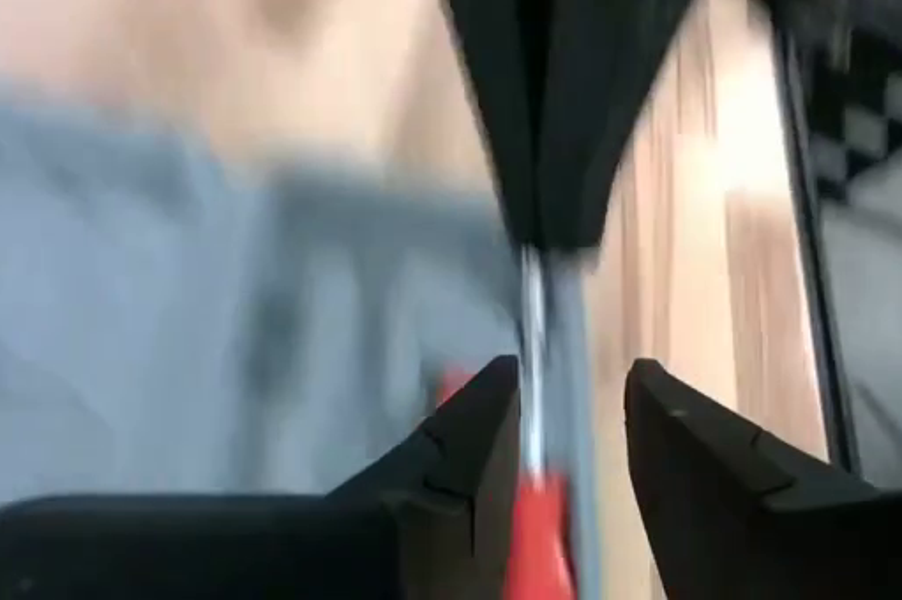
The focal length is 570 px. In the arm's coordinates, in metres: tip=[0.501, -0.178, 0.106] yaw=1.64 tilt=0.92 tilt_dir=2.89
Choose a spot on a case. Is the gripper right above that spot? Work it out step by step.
Case: at (149, 300)
Where the gripper would land: (441, 482)
Error right in the image ≈ -0.094 m
Error up in the image ≈ 0.040 m
Image right, in the arm's axes = (cos(yaw), sin(yaw)) = (cos(1.64), sin(1.64)) = (-0.069, 0.998)
Image up, in the arm's axes = (-sin(yaw), cos(yaw)) = (-0.998, -0.069)
Move = error right · image right + error up · image up = -0.094 · (-0.069, 0.998) + 0.040 · (-0.998, -0.069) = (-0.033, -0.097) m
Target = tip + move = (0.501, -0.178) + (-0.033, -0.097) = (0.468, -0.275) m
Length of the move = √((-0.033)² + (-0.097)²) = 0.102 m
Lined up (within 0.02 m)? 0.102 ≥ 0.02, so no
